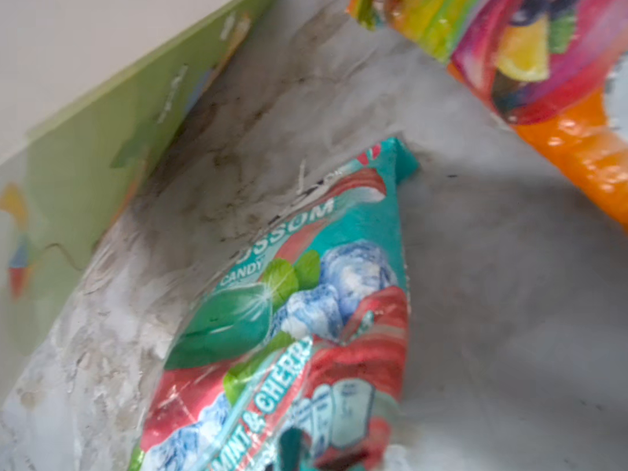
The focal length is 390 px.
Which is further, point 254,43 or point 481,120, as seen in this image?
point 254,43

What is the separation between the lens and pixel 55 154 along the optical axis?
99 millimetres

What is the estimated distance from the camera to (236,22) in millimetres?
193

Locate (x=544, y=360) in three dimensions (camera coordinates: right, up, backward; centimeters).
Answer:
(7.2, -3.7, -12.6)

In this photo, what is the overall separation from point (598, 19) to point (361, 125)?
3.58 inches

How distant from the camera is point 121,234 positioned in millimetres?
284

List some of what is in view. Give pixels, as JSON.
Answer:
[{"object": "teal-and-red mint-and-cherry packet", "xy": [281, 308]}]

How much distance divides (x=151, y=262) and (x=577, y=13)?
0.799ft

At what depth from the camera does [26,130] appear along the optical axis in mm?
88

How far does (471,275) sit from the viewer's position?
14.2 centimetres

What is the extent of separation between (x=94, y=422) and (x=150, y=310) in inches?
3.72

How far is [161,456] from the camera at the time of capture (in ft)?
0.398

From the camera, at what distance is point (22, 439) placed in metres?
0.318

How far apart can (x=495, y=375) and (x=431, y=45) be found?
110mm

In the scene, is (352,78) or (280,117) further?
(280,117)

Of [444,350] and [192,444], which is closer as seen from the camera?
[192,444]

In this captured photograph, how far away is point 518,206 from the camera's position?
13.9 centimetres

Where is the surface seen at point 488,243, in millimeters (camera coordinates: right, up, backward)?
(60, -3, -141)
